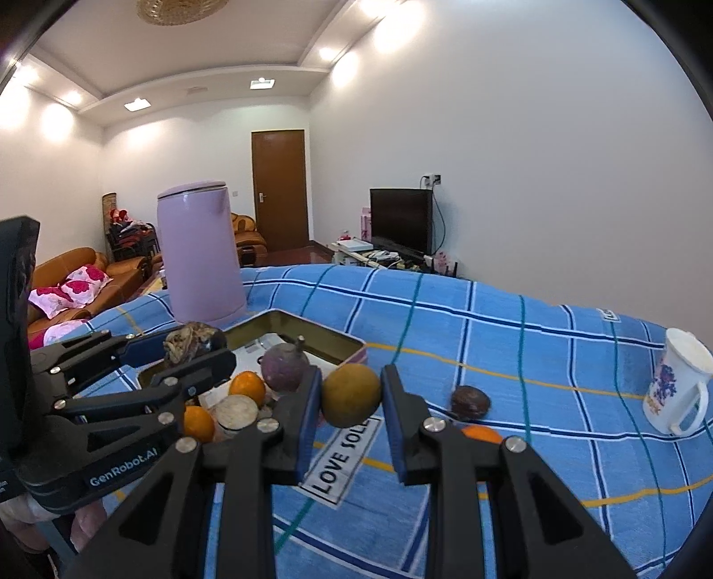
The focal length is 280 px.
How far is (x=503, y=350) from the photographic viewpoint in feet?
0.97

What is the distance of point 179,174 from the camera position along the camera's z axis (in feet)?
10.85

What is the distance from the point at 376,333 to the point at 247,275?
1.066 ft

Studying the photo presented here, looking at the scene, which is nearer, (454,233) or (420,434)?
(420,434)

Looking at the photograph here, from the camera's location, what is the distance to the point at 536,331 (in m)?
0.29

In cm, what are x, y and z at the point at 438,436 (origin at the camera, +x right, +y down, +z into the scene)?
(2.6, 3.8, 7.0)

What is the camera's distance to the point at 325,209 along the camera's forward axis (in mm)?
3781

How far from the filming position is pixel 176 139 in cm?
306.0

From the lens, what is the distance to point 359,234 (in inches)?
114.77

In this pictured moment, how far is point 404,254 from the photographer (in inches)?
75.68

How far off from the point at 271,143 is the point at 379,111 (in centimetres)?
243.8

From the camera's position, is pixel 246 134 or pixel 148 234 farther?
pixel 246 134

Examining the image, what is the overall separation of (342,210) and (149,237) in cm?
282.2

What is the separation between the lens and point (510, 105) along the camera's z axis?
961mm

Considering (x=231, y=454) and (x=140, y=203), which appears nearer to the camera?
(x=231, y=454)

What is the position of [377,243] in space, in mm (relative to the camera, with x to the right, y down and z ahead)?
(249, -533, 2317)

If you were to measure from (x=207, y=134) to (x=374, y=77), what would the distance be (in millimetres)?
2835
